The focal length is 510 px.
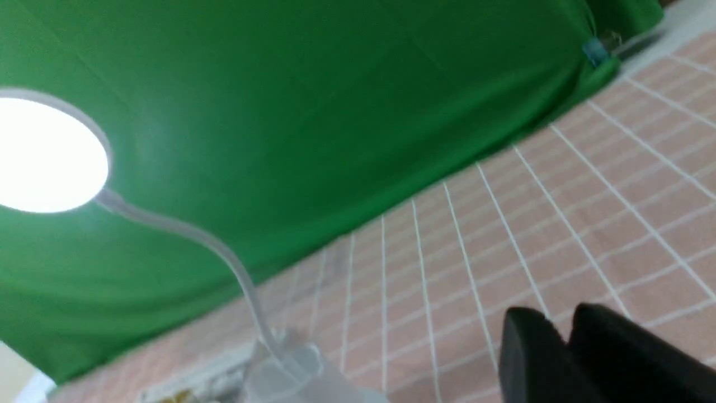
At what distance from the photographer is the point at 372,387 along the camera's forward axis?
0.410m

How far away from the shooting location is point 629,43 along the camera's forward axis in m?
0.589

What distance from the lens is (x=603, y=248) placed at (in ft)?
1.260

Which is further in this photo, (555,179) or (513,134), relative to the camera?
(513,134)

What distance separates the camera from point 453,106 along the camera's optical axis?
582 mm

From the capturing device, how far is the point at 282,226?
2.131ft

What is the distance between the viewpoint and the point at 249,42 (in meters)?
0.546

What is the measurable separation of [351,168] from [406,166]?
0.219ft

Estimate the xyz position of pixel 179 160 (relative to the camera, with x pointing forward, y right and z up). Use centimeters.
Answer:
(60.5, -21.2, 5.6)

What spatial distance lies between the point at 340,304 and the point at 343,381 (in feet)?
0.564

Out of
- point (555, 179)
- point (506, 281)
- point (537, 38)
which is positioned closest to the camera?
point (506, 281)

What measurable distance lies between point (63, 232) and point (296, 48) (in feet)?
1.287

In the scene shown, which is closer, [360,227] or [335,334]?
[335,334]

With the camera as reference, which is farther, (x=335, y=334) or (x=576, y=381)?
(x=335, y=334)

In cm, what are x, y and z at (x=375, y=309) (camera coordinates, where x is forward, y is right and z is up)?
(48.8, 1.6, -9.9)

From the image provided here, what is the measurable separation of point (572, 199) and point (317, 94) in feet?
0.957

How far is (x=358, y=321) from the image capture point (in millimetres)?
489

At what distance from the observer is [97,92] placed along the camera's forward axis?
566mm

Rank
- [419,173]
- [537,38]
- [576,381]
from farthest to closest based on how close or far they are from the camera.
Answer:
[419,173]
[537,38]
[576,381]

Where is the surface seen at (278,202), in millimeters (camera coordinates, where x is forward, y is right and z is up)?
(634, -99, 6)

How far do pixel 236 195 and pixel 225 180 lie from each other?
0.023m

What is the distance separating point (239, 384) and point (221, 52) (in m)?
0.342

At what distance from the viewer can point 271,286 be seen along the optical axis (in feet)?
2.144
